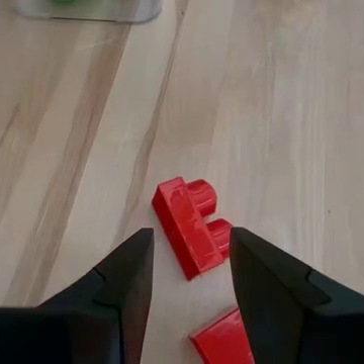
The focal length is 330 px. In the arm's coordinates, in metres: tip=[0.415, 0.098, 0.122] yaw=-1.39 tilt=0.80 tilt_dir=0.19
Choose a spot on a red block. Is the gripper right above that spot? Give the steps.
Red block: pixel (191, 228)
Going straight down, the gripper lands at: (178, 289)
Gap right in the image ≈ 0.008 m
Gap up in the image ≈ 0.034 m
Image right, in the arm's axes = (cos(yaw), sin(yaw)) = (cos(-1.39), sin(-1.39)) = (0.180, -0.984)
Image up, in the arm's axes = (-sin(yaw), cos(yaw)) = (0.984, 0.180)
Move = gap right × image right + gap up × image up = 0.008 × (0.180, -0.984) + 0.034 × (0.984, 0.180) = (0.035, -0.002) m
Goal = tip + move = (0.415, 0.098) + (0.035, -0.002) = (0.450, 0.096) m
Distance to move = √(0.035² + (-0.002)²) = 0.035 m
Lined up (within 0.02 m)? 0.035 ≥ 0.02, so no
